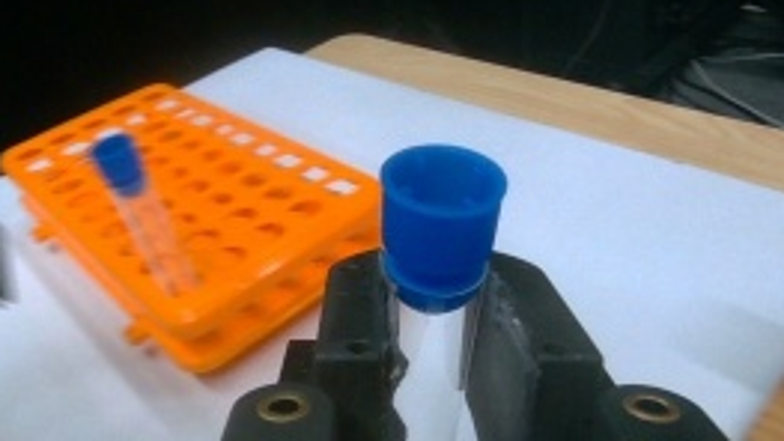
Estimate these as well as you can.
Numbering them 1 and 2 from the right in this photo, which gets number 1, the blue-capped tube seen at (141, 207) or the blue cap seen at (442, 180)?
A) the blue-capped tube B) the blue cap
B
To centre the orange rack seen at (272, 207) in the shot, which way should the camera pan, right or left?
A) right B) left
B
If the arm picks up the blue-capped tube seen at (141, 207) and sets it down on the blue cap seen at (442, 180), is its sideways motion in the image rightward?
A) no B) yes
B
